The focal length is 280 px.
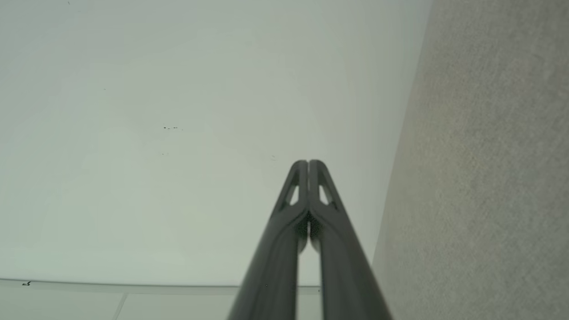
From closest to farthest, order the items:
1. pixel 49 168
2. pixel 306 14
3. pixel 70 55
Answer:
pixel 306 14
pixel 70 55
pixel 49 168

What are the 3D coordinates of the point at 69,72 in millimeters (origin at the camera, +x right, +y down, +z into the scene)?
(-476, -193, 631)

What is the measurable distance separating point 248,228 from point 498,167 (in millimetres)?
772

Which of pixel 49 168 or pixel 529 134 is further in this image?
pixel 49 168

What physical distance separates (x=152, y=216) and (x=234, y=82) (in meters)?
0.526

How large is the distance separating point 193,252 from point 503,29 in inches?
39.35

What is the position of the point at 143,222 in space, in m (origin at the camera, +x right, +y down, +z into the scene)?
(-0.440, 0.195, 0.899)

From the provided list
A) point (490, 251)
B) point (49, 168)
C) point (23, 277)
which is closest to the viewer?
point (490, 251)

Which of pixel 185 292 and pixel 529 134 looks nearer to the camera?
pixel 529 134

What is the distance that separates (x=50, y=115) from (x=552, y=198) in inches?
36.22

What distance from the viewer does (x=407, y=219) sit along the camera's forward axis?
36.5 cm

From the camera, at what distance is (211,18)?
1.779ft

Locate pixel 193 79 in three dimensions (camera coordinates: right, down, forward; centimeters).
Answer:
(-19.9, -17.6, 61.9)

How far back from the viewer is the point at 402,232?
15.09 inches

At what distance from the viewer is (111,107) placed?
0.674m

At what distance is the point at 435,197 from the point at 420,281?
109 millimetres

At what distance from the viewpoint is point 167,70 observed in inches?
24.01

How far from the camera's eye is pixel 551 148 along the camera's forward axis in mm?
144

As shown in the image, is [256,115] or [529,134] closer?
[529,134]

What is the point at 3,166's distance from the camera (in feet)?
2.501

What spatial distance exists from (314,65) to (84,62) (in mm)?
496

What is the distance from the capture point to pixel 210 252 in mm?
959

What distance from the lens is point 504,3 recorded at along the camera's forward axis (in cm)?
17.8
